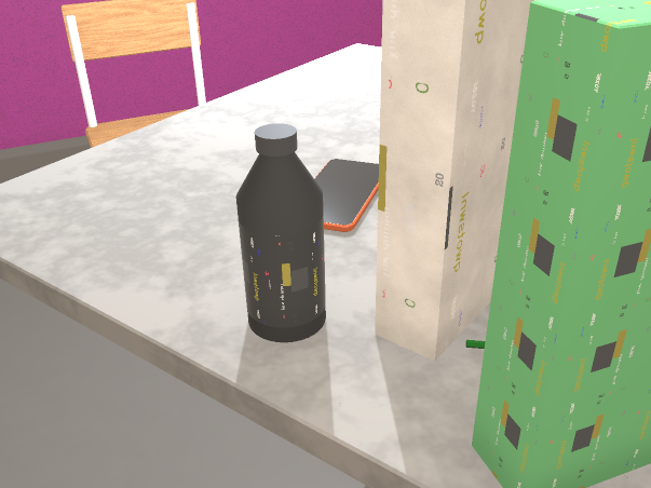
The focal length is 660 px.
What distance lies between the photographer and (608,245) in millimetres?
301

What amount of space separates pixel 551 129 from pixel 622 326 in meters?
0.114

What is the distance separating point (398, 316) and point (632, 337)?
192mm

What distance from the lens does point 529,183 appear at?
1.033 ft

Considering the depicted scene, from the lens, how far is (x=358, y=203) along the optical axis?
0.709 m

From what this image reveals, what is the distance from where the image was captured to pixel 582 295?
12.25 inches

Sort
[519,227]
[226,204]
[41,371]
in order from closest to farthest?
[519,227]
[226,204]
[41,371]

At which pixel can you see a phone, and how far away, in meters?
[347,191], 0.734 meters

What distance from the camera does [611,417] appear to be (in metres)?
0.372

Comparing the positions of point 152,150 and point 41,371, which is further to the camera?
point 41,371

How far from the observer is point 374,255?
24.95 inches

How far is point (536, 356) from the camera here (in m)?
0.339

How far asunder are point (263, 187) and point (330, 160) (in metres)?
0.351

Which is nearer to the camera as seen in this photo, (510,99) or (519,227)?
(519,227)

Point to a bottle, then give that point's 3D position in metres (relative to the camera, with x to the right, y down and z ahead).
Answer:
[282, 240], at (-0.031, -0.003, 0.476)

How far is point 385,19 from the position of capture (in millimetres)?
402

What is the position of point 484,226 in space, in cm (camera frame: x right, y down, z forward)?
(11.9, -1.3, 49.7)

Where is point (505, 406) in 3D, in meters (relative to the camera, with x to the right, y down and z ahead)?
(0.103, 0.093, 0.378)

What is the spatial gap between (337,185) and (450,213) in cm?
32.0
